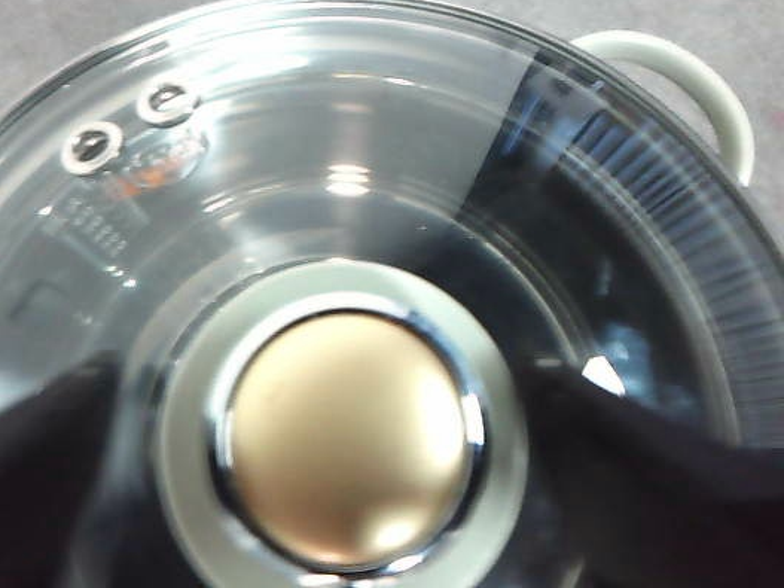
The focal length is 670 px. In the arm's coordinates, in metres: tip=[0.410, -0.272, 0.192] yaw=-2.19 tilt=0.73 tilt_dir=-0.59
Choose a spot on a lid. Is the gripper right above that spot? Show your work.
Lid: at (264, 155)
Spot straight below the gripper: (318, 368)
Gap right in the picture ~ -0.017 m
Gap up in the picture ~ 0.069 m
Picture right, in the arm's axes = (cos(yaw), sin(yaw)) = (cos(-2.19), sin(-2.19)) = (-0.580, -0.814)
Picture up, in the arm's axes = (-sin(yaw), cos(yaw)) = (0.814, -0.580)
Move = gap right * picture right + gap up * picture up = -0.017 * (-0.580, -0.814) + 0.069 * (0.814, -0.580) = (0.066, -0.026) m
Target = tip + move = (0.410, -0.272) + (0.066, -0.026) = (0.476, -0.298) m
Length of the move = sqrt(0.066**2 + (-0.026)**2) = 0.071 m
Lined up (within 0.02 m)? 0.071 >= 0.02, so no
